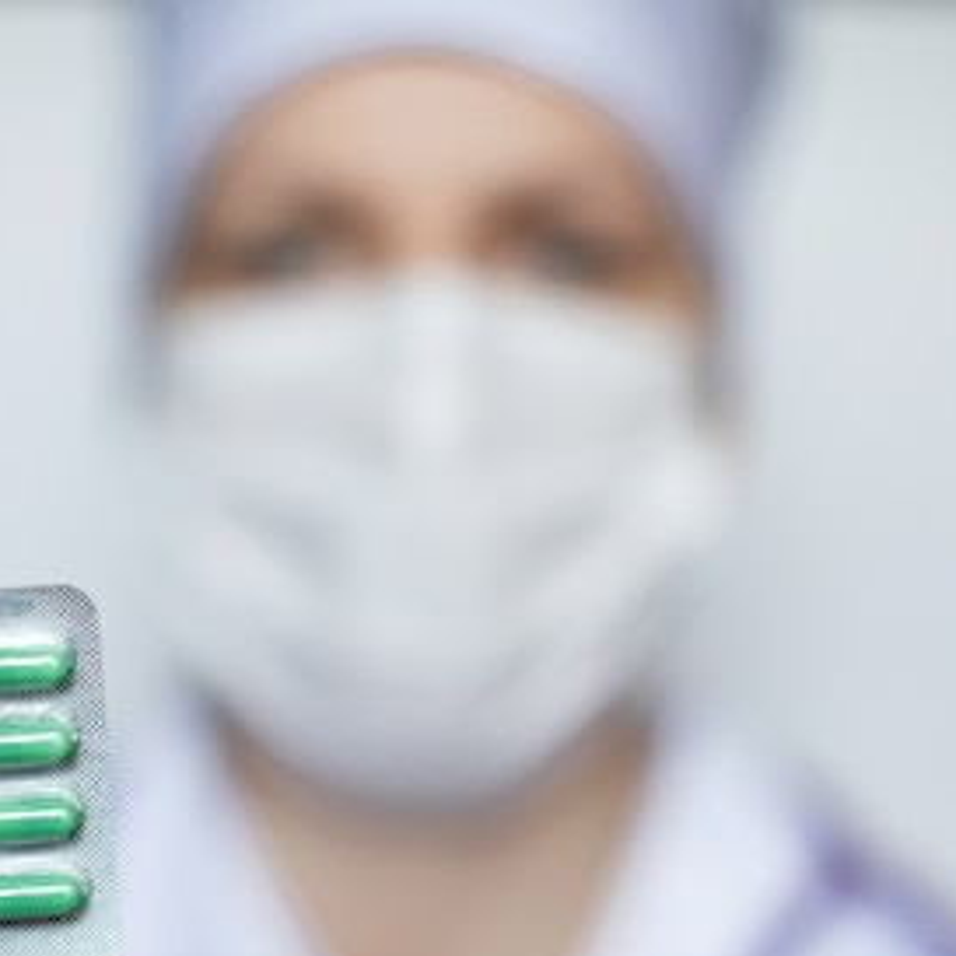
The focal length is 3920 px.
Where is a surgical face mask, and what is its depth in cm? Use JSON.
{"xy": [428, 520], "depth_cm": 101.8}
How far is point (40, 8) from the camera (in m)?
1.250
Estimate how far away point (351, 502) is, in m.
1.027
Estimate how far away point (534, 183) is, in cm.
100.9
